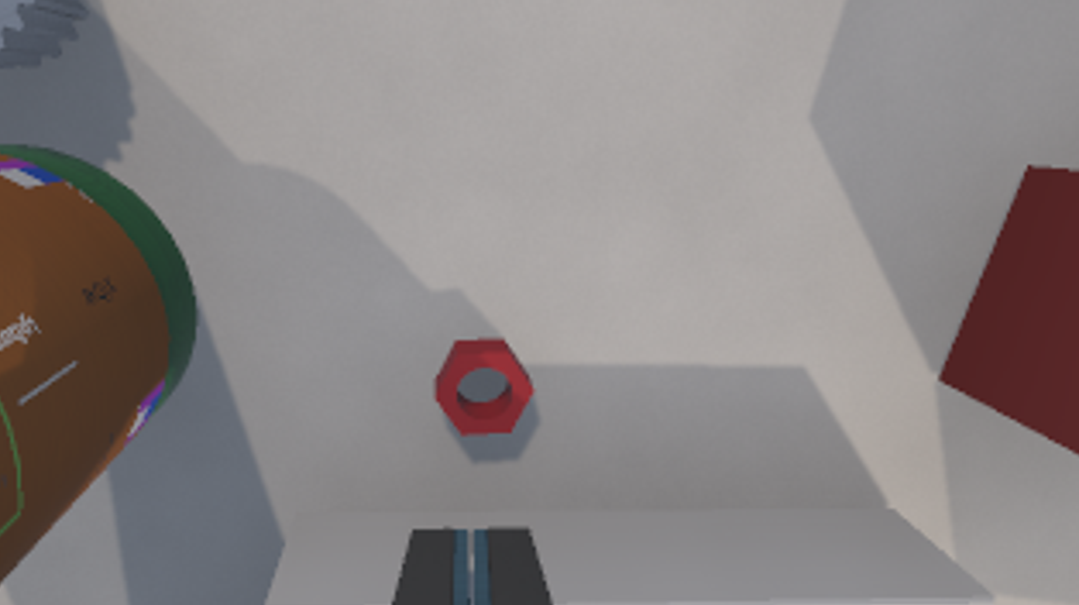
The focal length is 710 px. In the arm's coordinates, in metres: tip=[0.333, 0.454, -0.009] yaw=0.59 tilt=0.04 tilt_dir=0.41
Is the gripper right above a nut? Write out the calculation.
Nut: at (482, 410)
Spot straight below the gripper: (462, 475)
Error right in the picture ≈ 0.005 m
Error up in the picture ≈ 0.016 m
Picture right, in the arm's axes = (cos(yaw), sin(yaw)) = (cos(0.59), sin(0.59)) = (0.831, 0.556)
Picture up, in the arm's axes = (-sin(yaw), cos(yaw)) = (-0.556, 0.831)
Move = error right * picture right + error up * picture up = 0.005 * (0.831, 0.556) + 0.016 * (-0.556, 0.831) = (-0.005, 0.016) m
New position = tip + move = (0.333, 0.454) + (-0.005, 0.016) = (0.328, 0.470) m
Distance to move = sqrt((-0.005)^2 + 0.016^2) = 0.017 m
Lined up (within 0.02 m)? 0.017 < 0.02, so yes
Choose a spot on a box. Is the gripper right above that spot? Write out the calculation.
Box: at (726, 579)
Spot straight below the gripper: (462, 475)
Error right in the picture ≈ 0.047 m
Error up in the picture ≈ -0.010 m
Picture right, in the arm's axes = (cos(yaw), sin(yaw)) = (cos(0.59), sin(0.59)) = (0.831, 0.556)
Picture up, in the arm's axes = (-sin(yaw), cos(yaw)) = (-0.556, 0.831)
Move = error right * picture right + error up * picture up = 0.047 * (0.831, 0.556) + (-0.010) * (-0.556, 0.831) = (0.045, 0.018) m
New position = tip + move = (0.333, 0.454) + (0.045, 0.018) = (0.378, 0.472) m
Distance to move = sqrt(0.045^2 + 0.018^2) = 0.048 m
Lined up (within 0.02 m)? 0.048 >= 0.02, so no
